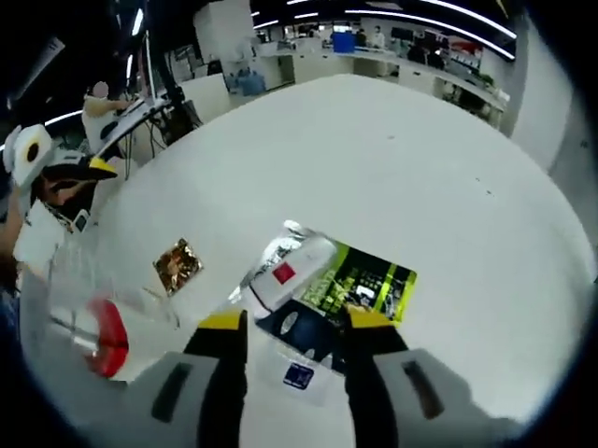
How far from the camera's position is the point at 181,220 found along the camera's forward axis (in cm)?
26.0

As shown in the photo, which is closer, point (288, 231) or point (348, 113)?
point (288, 231)

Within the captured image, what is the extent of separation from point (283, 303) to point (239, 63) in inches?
157.64

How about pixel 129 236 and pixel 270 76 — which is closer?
pixel 129 236

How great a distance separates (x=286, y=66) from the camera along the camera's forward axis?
8.589 ft

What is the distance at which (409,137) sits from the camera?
0.329 metres

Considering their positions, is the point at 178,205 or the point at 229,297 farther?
the point at 178,205

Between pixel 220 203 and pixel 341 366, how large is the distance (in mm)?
254

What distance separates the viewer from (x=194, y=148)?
400 mm

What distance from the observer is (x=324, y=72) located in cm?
195.4

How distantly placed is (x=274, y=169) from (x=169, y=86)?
57.3 cm

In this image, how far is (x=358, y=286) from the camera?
0.566 ft

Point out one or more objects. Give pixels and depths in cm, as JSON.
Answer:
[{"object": "green-black packet", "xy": [364, 280], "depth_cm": 17.5}]

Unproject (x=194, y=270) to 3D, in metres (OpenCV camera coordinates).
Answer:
(-0.122, 0.056, 0.207)

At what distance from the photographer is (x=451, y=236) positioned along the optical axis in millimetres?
190

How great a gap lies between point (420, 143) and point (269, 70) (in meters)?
3.406

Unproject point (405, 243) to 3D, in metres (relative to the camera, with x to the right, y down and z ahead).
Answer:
(0.122, 0.022, 0.196)

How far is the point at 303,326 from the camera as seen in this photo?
15.7 cm
